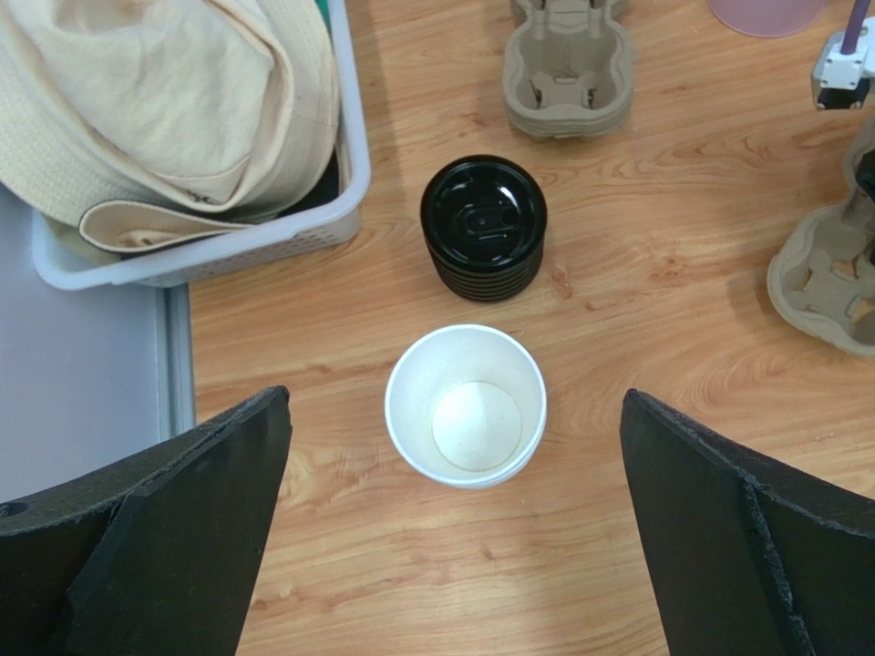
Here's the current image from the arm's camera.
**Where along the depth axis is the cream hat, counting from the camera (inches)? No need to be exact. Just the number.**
14

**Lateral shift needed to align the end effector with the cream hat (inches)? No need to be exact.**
left: 7

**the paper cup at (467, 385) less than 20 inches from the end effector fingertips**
yes

